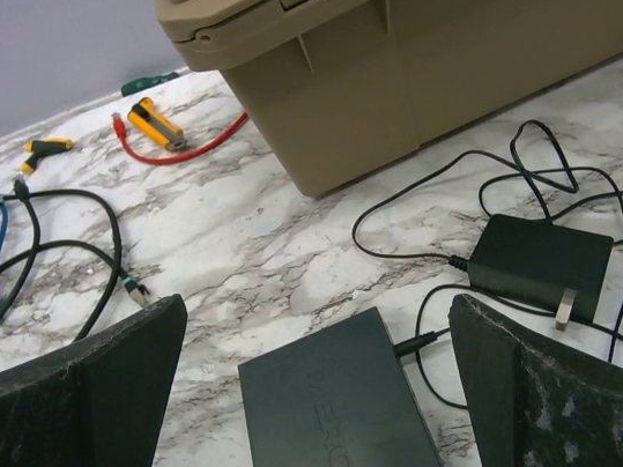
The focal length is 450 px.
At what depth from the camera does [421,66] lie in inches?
12.35

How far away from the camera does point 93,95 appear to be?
0.692 meters

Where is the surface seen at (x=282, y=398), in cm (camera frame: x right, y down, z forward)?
(-1.7, 10.0, 27.3)

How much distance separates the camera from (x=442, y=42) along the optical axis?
0.997 feet

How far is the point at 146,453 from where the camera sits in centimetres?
11.9

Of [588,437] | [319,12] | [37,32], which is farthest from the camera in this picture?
[37,32]

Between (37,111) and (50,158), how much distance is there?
0.143 m

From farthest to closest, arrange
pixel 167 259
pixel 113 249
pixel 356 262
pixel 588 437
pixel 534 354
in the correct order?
pixel 113 249
pixel 167 259
pixel 356 262
pixel 534 354
pixel 588 437

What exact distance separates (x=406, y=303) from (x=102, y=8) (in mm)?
550

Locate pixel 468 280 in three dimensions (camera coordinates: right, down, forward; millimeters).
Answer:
(106, 32, 300)

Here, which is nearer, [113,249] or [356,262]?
[356,262]

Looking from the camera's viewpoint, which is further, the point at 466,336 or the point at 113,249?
the point at 113,249

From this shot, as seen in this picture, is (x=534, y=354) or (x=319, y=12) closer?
(x=534, y=354)

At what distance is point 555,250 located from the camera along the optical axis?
257mm

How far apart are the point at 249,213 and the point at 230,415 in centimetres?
18.0

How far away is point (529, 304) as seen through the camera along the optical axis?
0.891 feet

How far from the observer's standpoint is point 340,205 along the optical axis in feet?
1.253

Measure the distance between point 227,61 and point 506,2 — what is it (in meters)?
0.187

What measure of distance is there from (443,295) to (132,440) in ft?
0.757

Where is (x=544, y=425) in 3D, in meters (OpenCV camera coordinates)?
(0.043, 0.035, 0.079)

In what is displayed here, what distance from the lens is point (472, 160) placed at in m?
0.359

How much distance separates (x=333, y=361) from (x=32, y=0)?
60.1cm

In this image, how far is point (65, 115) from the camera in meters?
0.698
